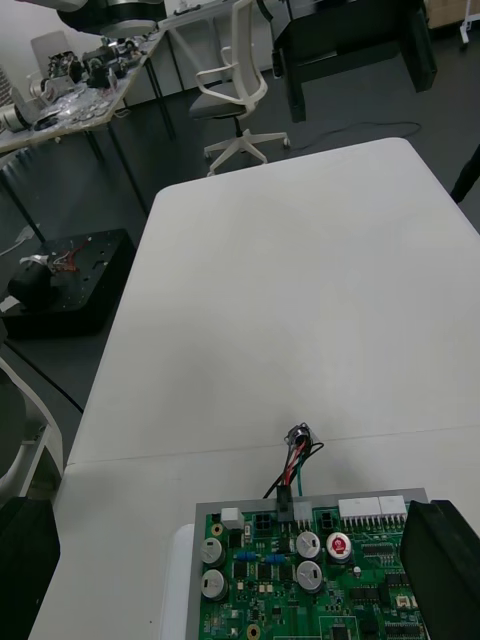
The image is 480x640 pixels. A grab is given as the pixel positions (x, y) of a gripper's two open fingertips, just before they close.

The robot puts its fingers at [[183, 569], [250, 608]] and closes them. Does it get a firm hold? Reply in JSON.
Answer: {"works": true}

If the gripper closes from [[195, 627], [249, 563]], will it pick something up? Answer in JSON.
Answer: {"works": true}

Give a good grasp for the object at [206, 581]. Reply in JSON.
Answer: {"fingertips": [[209, 559], [225, 613]]}

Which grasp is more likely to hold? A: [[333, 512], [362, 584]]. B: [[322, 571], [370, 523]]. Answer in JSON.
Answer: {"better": "A", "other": "blocked"}

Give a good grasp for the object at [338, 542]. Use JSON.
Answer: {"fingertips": [[335, 505], [349, 599]]}

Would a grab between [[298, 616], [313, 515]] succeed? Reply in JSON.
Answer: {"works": true}

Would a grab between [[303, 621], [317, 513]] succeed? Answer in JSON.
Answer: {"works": true}

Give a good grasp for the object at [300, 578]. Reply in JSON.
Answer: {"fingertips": [[306, 513], [312, 622]]}

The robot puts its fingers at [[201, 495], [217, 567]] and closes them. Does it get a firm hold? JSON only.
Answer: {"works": false, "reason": "misses"}

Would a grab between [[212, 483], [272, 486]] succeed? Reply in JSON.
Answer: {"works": false, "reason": "misses"}

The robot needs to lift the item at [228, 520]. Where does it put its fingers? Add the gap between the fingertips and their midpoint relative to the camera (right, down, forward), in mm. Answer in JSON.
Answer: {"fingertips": [[233, 543], [235, 498]], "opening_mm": 34, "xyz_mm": [0, 164, 321]}

